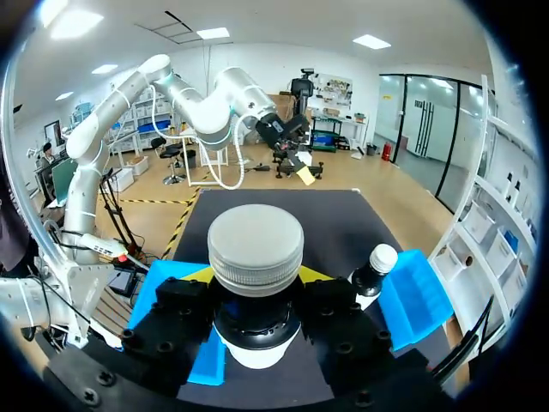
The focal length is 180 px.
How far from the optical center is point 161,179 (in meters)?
2.40

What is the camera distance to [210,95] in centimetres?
40.9

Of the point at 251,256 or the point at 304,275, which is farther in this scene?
the point at 304,275

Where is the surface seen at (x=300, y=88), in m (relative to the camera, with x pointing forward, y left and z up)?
(2.057, -0.487, 1.494)

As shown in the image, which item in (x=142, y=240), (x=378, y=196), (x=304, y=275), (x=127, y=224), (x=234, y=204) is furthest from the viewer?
(x=378, y=196)

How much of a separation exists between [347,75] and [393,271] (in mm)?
4738

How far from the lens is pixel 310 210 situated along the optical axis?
0.62 metres

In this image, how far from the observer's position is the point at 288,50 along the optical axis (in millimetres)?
3029

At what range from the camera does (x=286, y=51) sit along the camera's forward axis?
305.7 centimetres

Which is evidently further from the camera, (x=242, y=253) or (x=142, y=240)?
(x=142, y=240)

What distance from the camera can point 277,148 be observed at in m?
0.38

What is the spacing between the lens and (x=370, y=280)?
8.36 inches

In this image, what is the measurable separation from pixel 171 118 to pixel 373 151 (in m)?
4.77

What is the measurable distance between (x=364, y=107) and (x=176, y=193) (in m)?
4.73

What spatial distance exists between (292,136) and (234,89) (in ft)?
0.62

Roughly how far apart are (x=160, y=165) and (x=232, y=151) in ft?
4.74

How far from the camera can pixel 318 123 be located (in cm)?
381.1

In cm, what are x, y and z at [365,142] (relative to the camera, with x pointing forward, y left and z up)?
(421.3, -277.0, 157.7)

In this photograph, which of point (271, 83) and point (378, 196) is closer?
point (378, 196)

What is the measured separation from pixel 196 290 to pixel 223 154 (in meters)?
3.04

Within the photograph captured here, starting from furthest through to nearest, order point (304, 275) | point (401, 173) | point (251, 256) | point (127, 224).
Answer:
point (401, 173) > point (127, 224) > point (304, 275) > point (251, 256)

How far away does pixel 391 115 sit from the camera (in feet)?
10.83

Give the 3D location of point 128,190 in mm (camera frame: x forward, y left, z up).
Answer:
(2145, 2018, 158)
